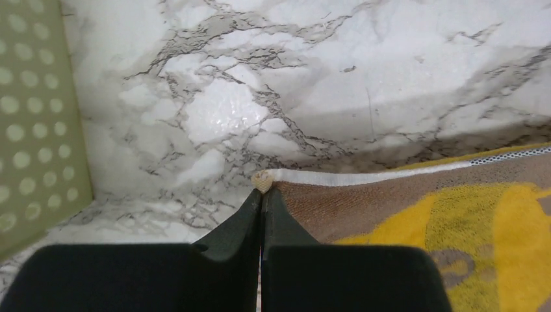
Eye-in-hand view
the spot at pixel (403, 188) depth from viewpoint (centimetres):
19.1
the spot at pixel (479, 245) depth (centimetres):
19.7
est. distance the spot at pixel (442, 78) to the spot at pixel (260, 39) (centimetres):
12.3
the spot at pixel (459, 167) ↔ the spot at pixel (508, 214) distance (centimetres):
5.0
the spot at pixel (260, 39) distance from viewpoint (centimetres):
18.7
distance camera to the spot at pixel (459, 167) (centimetres):
18.6
measured depth of the spot at pixel (508, 214) (centimetres):
19.1
